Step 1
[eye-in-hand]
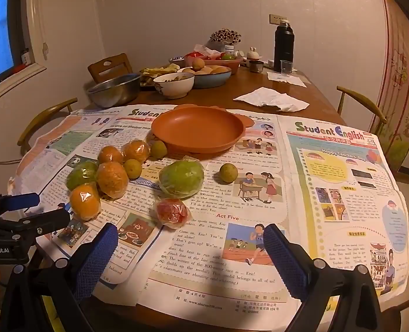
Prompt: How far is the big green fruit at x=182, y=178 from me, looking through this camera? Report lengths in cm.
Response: ~18.5 cm.

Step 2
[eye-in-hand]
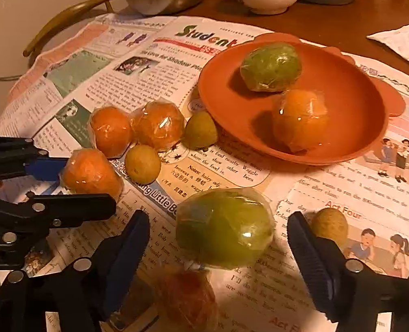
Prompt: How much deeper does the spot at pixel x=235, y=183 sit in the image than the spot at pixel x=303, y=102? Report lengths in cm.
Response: ~2.4 cm.

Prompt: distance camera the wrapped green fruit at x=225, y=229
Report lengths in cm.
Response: ~10.9 cm.

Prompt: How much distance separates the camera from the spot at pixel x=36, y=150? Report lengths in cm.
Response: ~16.1 cm.

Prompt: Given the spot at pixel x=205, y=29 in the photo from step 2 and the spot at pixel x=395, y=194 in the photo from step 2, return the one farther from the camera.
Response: The spot at pixel x=205, y=29 in the photo from step 2.

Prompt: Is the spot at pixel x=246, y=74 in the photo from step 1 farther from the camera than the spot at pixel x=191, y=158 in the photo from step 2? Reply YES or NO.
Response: YES.

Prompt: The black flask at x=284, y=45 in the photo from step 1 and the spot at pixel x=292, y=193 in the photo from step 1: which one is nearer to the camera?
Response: The spot at pixel x=292, y=193 in the photo from step 1.

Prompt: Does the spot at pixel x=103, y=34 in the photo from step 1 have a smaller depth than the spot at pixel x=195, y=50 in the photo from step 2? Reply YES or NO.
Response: NO.

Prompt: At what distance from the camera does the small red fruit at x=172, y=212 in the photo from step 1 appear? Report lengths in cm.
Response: ~16.2 cm.

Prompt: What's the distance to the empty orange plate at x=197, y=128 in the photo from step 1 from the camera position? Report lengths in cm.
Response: ~31.4 cm.

